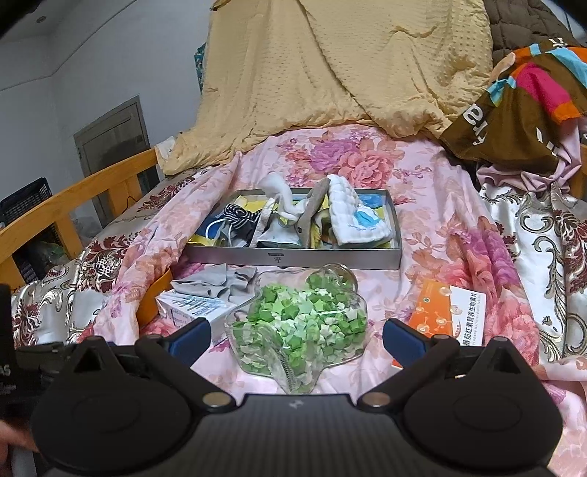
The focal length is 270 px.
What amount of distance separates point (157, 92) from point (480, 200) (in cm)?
162.7

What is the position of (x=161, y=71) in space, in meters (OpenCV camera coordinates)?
(-0.769, -1.034, 1.134)

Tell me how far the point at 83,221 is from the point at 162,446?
97.24 inches

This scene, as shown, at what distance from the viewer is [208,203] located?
49.3 centimetres

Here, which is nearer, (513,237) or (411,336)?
(411,336)

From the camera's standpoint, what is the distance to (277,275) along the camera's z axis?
0.393m

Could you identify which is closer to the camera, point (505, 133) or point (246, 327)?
point (246, 327)

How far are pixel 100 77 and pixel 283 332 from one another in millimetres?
2090

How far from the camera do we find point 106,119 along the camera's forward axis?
53.74 inches

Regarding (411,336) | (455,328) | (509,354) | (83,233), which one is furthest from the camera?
(83,233)

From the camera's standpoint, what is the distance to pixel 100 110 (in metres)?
1.334

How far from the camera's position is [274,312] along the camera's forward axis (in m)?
0.274

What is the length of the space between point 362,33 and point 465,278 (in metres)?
0.937

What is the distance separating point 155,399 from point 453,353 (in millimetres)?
86

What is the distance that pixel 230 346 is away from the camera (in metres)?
0.285

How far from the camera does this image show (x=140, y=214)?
1.784 ft

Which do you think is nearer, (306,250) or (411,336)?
(411,336)

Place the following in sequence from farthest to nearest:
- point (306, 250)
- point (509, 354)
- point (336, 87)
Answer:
point (336, 87) > point (306, 250) > point (509, 354)

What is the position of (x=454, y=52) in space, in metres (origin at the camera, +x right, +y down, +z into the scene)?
(0.437, -0.562, 0.500)

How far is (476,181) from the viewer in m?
0.517

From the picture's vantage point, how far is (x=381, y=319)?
0.949ft

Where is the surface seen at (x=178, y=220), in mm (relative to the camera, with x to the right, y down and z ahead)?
(-211, -60, 448)

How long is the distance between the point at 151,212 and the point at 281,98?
556mm
